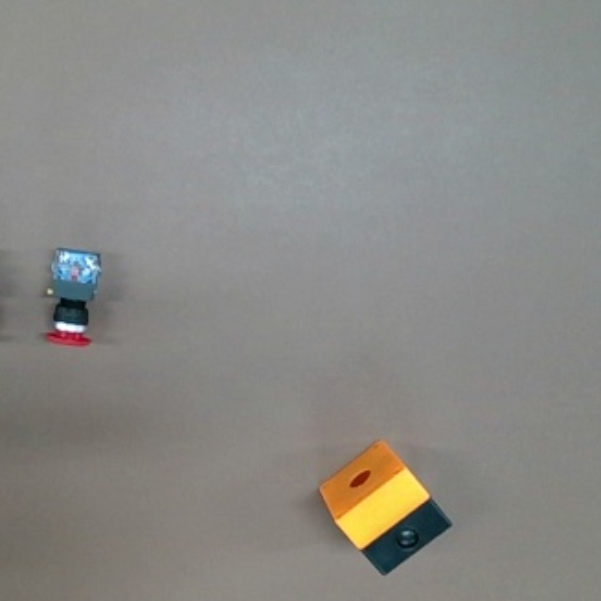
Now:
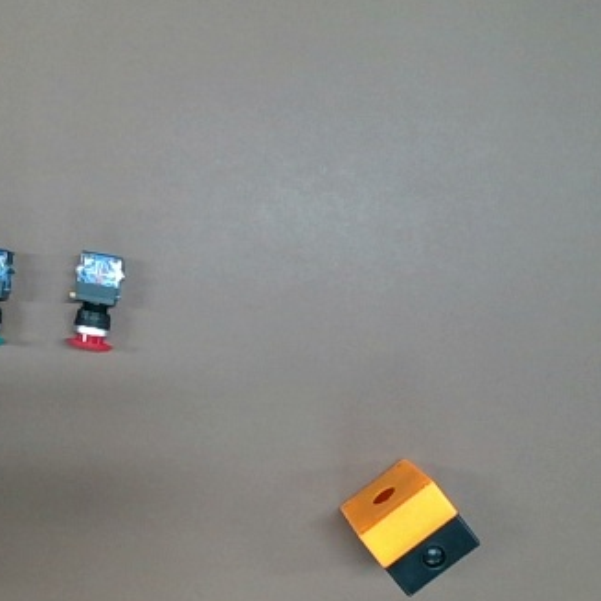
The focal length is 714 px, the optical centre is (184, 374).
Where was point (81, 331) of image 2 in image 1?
[60, 328]
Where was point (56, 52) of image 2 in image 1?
[21, 43]
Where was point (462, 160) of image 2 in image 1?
[437, 144]
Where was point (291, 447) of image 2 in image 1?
[270, 432]
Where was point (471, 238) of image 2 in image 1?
[446, 222]
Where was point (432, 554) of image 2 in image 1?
[406, 535]
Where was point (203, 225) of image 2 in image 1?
[177, 216]
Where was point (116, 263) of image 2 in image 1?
[92, 259]
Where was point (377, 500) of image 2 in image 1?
[353, 483]
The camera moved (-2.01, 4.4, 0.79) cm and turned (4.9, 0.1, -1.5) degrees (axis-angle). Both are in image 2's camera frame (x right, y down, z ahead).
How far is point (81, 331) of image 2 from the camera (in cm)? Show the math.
Same point in image 1: (60, 328)
Lens distortion: small
Without the rotation = (60, 328) rotated by (-4.9, -0.1, 1.5) degrees = (59, 386)
Shift in y = 386 - 331 = 55 px
Pixels from centre = 386 - 374 = 12 px
Depth = (focal length * move down - pixels from centre * move ahead) / shift = (714 * 4.4 - 12 * 0.79) / 55 = (3141.6 - 9.48) / 55 = 3132.12 / 55 = 56.9 cm
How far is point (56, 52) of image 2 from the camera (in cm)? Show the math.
Same point in image 1: (21, 43)
Lens distortion: small
Without the rotation = (21, 43) rotated by (-4.9, -0.1, 1.5) degrees = (33, 110)
Shift in y = 110 - 52 = 58 px
Pixels from centre = 110 - 374 = -264 px
Depth = (focal length * move down - pixels from centre * move ahead) / shift = (714 * 4.4 - (-264) * 0.79) / 58 = (3141.6 - (-208.56)) / 58 = 3350.16 / 58 = 57.8 cm
